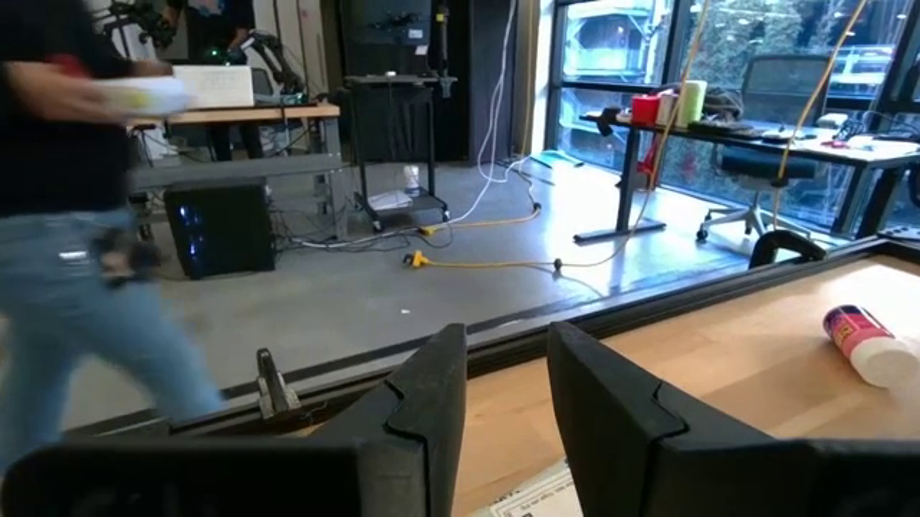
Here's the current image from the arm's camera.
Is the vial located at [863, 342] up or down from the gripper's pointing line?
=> down
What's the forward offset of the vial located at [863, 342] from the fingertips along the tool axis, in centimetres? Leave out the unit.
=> 25.5
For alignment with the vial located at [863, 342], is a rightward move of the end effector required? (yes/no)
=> yes
